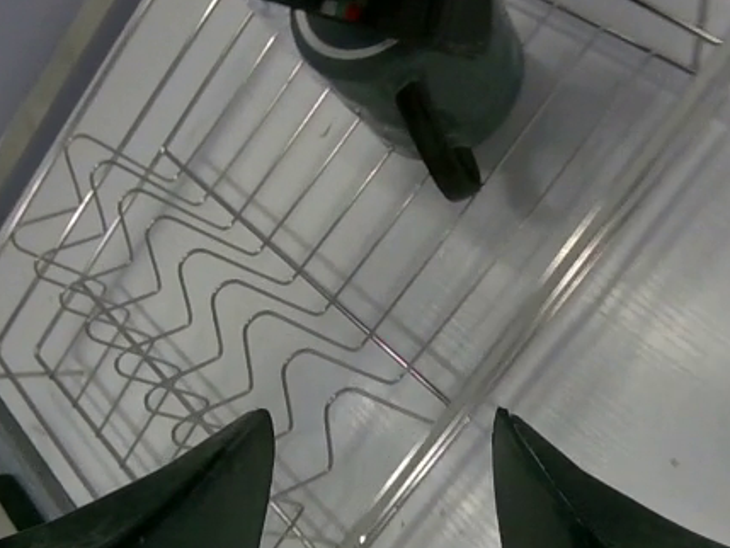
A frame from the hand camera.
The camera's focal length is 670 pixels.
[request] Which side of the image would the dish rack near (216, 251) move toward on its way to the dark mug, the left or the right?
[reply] right
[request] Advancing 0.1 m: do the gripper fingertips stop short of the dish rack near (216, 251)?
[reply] Yes.
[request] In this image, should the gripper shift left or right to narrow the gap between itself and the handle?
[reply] right
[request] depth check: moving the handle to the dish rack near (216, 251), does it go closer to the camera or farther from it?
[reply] farther
